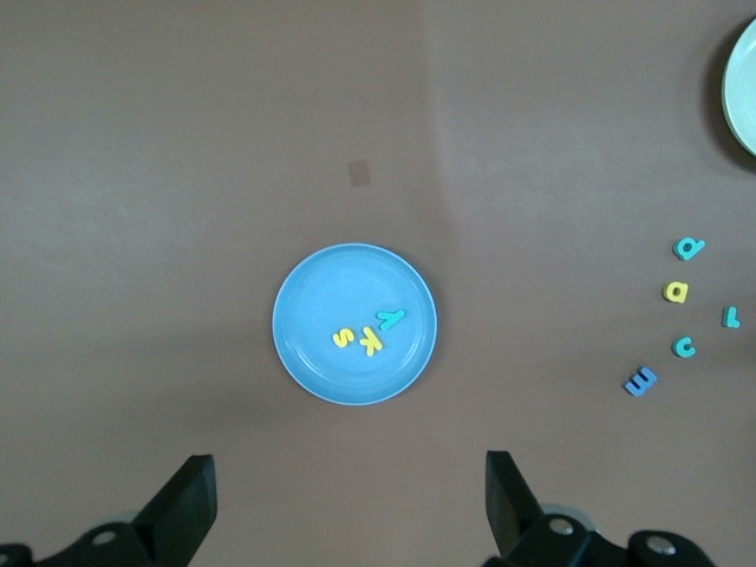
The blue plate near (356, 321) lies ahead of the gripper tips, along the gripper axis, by 404 millimetres.
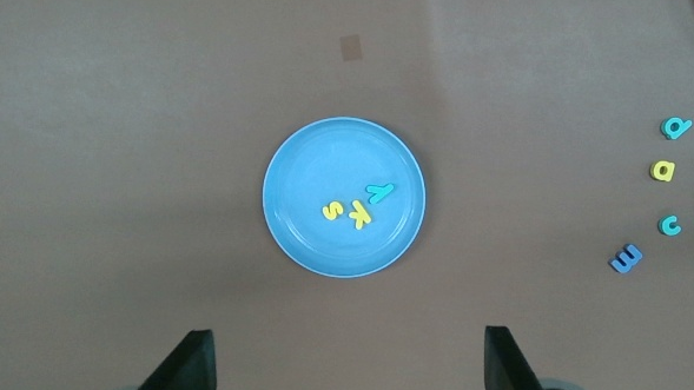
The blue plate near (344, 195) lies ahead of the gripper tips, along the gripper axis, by 408 millimetres.
